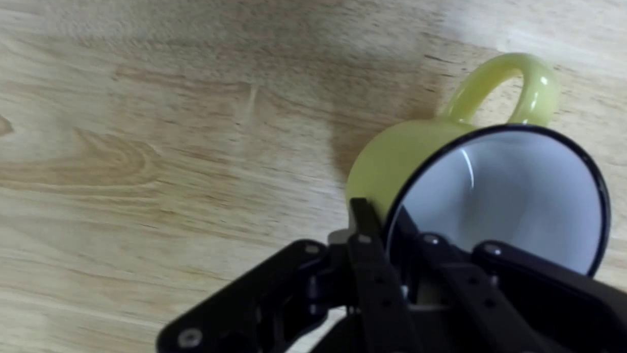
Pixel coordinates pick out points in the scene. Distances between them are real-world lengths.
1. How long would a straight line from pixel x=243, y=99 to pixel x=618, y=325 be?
20.4 centimeters.
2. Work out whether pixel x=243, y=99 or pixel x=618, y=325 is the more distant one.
Pixel x=243, y=99.
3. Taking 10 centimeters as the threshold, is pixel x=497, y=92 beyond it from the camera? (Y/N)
Y.
